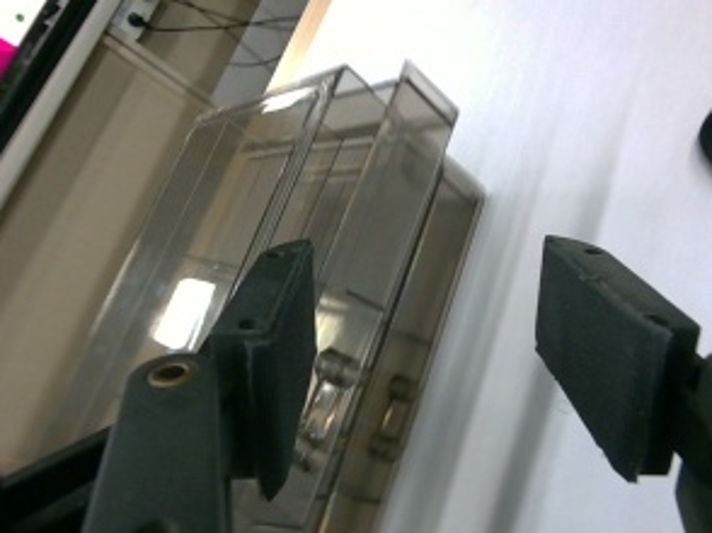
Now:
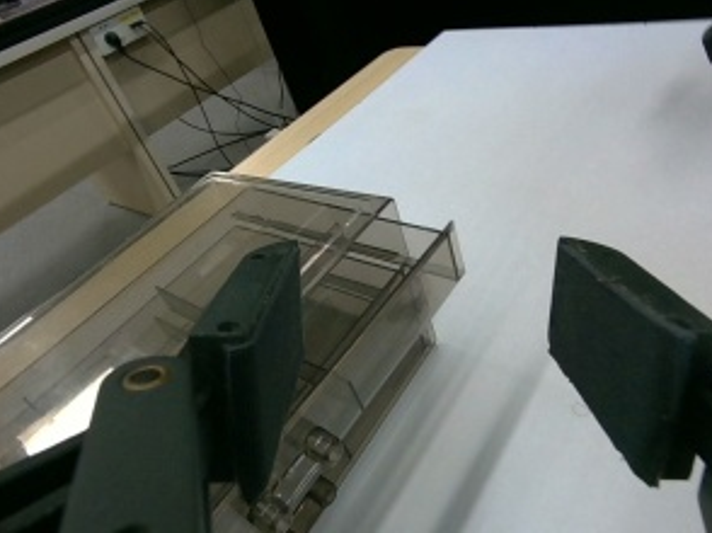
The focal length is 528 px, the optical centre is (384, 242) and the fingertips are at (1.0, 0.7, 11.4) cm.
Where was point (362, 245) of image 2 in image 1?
[344, 130]
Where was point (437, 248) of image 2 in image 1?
[398, 101]
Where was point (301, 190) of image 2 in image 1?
[269, 100]
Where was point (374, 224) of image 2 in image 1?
[333, 104]
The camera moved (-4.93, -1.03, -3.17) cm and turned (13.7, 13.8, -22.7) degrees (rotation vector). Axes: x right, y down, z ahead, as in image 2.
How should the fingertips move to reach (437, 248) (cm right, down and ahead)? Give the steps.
Same point in image 1: (398, 101)
Lens distortion: small
Without the rotation = (398, 101) rotated by (-13.7, -13.8, 22.7) degrees = (302, 218)
Parallax in x = 302 − 437 = -135 px
Pixels from centre = 302 − 384 = -82 px
Depth = (focal length × move right − pixels from centre × move ahead) ÷ parallax = (528 × (-4.93) − (-82) × (-3.17)) ÷ (-135) = (-2603.04 − 259.94) ÷ (-135) = -2862.98 ÷ (-135) = 21.2 cm
Right of the camera = (x − centre x) × depth ÷ focal length = (437 − 384) × 21.2 ÷ 528 = 2.1 cm
Down from the camera = (y − centre y) × depth ÷ focal length = (248 − 242) × 21.2 ÷ 528 = 0.2 cm
From the fingertips = (right, down, depth) − fingertips = (2.1, 0.2, 21.2) − (1.0, 0.7, 11.4) = (1.1, -0.5, 9.8) cm
Is that point where the fingertips would close? no
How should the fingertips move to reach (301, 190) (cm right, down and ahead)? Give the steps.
Same point in image 1: (269, 100)
Lens distortion: small
Without the rotation = (269, 100) rotated by (-13.7, -13.8, 22.7) degrees = (180, 162)
Parallax in x = 180 − 301 = -121 px
Pixels from centre = 180 − 384 = -204 px
Depth = (focal length × move right − pixels from centre × move ahead) ÷ parallax = (528 × (-4.93) − (-204) × (-3.17)) ÷ (-121) = (-2603.04 − 646.68) ÷ (-121) = -3249.72 ÷ (-121) = 26.9 cm
Right of the camera = (x − centre x) × depth ÷ focal length = (301 − 384) × 26.9 ÷ 528 = -4.2 cm
Down from the camera = (y − centre y) × depth ÷ focal length = (190 − 242) × 26.9 ÷ 528 = -2.6 cm
From the fingertips = (right, down, depth) − fingertips = (-4.2, -2.6, 26.9) − (1.0, 0.7, 11.4) = (-5.2, -3.3, 15.5) cm
Is that point where the fingertips would close? no
